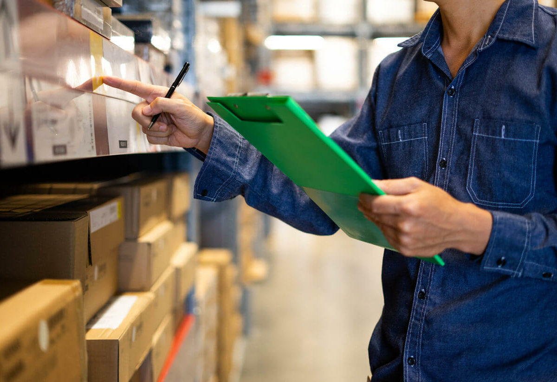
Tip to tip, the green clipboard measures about 363 millimeters.
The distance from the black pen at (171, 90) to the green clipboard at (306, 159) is 258 millimeters.
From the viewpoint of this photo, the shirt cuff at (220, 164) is 1000 millimeters away.
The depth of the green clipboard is 803 millimeters.
